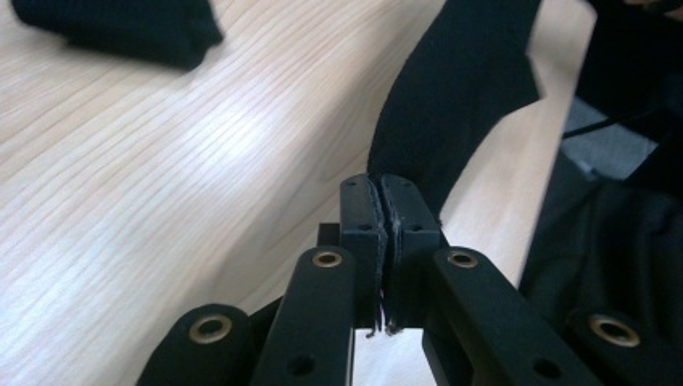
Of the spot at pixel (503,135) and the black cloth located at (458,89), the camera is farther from the spot at pixel (503,135).
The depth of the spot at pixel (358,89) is 23.7 centimeters.
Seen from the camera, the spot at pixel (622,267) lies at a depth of 24.9 centimeters.
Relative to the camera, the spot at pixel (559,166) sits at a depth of 30.1 centimeters.
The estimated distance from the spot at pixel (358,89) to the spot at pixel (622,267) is 22.7 centimeters.
